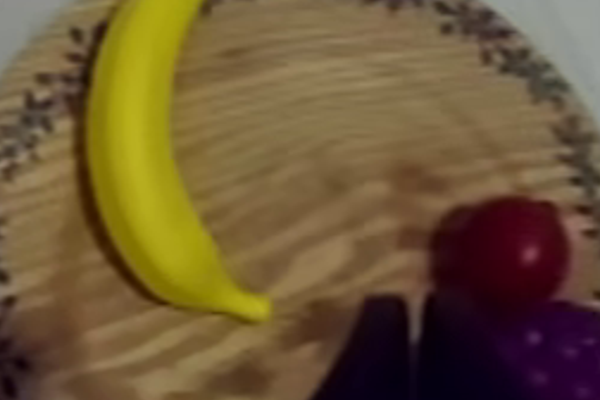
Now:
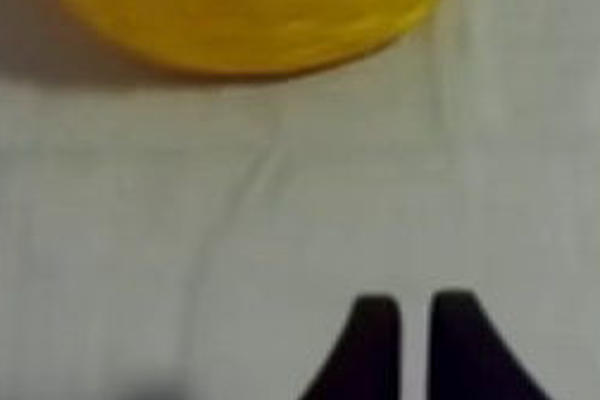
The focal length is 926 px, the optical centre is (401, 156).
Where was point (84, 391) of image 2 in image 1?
out of view
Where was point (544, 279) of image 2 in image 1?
out of view
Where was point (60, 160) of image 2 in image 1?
out of view
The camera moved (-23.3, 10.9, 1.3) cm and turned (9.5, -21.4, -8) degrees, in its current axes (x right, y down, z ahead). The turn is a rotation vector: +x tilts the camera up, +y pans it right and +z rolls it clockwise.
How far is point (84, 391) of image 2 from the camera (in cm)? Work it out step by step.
Match in image 1: out of view, so can't triangulate
Depth by eye ≈ 29.4 cm
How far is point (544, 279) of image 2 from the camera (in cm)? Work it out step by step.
Match in image 1: out of view, so can't triangulate
Depth by eye ≈ 32.4 cm
